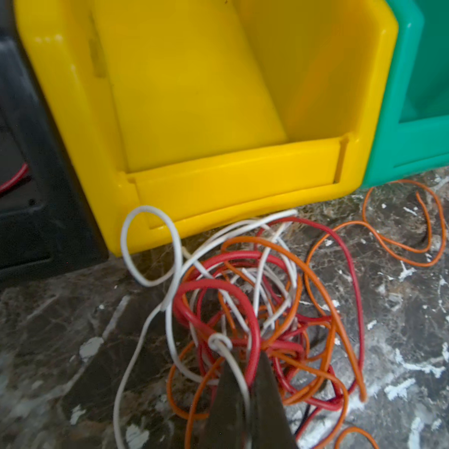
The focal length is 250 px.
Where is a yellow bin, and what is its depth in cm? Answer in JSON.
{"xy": [214, 103], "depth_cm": 15.9}
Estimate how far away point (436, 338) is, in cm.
14.8
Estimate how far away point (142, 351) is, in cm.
11.3
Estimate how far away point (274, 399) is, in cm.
7.2
